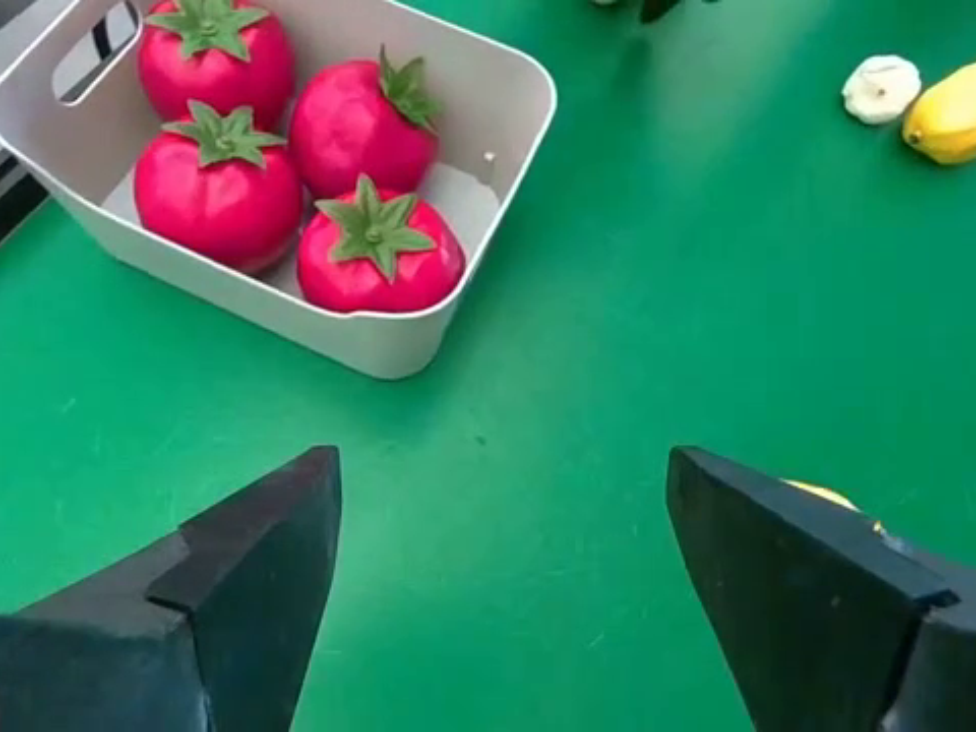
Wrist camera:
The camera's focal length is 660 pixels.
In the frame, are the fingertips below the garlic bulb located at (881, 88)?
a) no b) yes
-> b
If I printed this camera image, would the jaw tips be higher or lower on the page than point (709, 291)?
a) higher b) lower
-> b
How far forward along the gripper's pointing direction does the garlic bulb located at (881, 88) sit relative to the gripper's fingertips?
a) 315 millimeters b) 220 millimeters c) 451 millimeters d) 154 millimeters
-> a
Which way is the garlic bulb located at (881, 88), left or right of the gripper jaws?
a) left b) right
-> b
